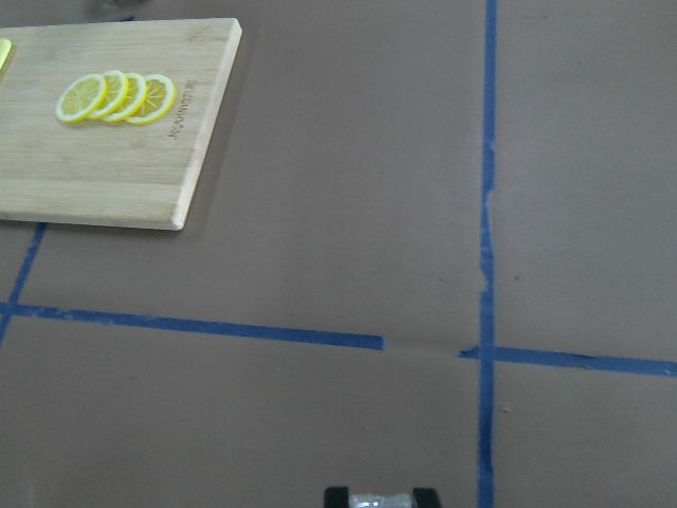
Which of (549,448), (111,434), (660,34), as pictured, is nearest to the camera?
(549,448)

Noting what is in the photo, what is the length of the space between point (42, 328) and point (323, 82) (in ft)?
1.106

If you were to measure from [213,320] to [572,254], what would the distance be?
0.284 metres

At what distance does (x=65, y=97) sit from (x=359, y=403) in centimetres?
43.0

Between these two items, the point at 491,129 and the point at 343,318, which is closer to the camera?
the point at 343,318

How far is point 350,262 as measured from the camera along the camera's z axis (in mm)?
396

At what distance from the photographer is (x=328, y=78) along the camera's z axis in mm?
476

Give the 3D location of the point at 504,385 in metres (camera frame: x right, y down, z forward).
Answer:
(0.114, 0.093, 0.340)

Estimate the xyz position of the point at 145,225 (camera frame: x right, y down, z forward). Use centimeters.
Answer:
(-17.1, -2.3, 43.2)

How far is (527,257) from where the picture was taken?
0.373 metres

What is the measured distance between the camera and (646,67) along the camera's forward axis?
42.6 cm

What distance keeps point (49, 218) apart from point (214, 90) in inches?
7.64

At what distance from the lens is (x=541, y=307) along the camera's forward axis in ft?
1.170

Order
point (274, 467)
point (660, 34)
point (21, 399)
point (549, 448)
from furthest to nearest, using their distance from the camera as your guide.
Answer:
point (660, 34) → point (21, 399) → point (274, 467) → point (549, 448)

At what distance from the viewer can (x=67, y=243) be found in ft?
1.480

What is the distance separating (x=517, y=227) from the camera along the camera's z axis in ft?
1.262

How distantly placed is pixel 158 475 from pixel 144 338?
0.349ft

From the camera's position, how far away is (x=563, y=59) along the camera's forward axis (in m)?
0.443

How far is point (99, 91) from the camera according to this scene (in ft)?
1.611

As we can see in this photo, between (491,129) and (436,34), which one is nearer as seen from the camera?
(491,129)

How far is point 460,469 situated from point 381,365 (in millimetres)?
86

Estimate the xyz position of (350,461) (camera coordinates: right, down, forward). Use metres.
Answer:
(0.007, 0.144, 0.336)

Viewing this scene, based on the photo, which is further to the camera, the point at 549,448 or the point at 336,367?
the point at 336,367
